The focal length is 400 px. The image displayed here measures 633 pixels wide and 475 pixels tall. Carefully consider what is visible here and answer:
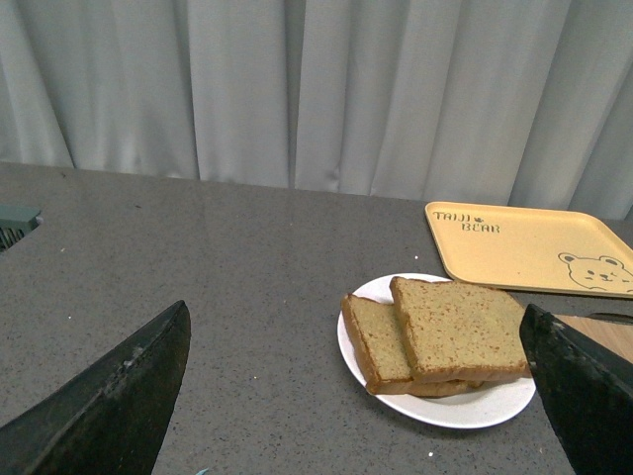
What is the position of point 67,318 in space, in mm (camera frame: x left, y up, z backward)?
(284, -86, -447)

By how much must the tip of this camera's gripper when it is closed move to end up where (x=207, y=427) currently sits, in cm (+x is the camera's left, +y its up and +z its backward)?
(10.5, -14.0, -24.3)

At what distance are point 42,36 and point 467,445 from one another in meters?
0.849

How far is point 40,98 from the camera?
702 mm

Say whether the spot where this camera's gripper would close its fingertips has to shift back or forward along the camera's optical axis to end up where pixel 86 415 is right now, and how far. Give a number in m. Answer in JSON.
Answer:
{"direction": "back", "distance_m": 0.039}

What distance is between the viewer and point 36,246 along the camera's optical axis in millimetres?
563

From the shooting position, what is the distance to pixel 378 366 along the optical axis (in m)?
0.354

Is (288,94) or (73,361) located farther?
(288,94)

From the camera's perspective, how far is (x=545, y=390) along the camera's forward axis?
3.50 inches

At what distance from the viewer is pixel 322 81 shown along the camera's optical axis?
63.8cm

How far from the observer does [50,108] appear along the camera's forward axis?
722mm

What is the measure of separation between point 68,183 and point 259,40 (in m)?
0.448

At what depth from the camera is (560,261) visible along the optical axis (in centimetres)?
59.5

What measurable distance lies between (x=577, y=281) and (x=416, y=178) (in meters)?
0.301

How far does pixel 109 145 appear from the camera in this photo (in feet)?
2.485

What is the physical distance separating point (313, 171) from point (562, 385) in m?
0.672

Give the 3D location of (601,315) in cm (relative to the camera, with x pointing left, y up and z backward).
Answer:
(-36.1, -9.1, -49.4)

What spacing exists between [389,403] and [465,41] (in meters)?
0.536

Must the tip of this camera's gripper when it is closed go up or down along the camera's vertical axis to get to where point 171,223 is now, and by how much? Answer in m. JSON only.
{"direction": "up", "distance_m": 0.054}

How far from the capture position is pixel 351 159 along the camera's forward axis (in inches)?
28.35

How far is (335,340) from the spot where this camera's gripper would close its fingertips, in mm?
347

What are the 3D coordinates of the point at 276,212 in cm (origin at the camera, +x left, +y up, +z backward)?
(6.9, 5.3, -68.4)

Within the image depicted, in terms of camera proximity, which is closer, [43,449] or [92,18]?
[43,449]

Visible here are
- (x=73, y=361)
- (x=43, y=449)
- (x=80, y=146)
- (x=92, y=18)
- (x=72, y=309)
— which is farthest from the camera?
(x=80, y=146)

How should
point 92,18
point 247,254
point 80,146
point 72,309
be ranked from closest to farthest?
point 72,309 < point 247,254 < point 92,18 < point 80,146

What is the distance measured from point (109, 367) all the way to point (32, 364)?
0.414 meters

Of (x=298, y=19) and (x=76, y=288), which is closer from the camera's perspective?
(x=76, y=288)
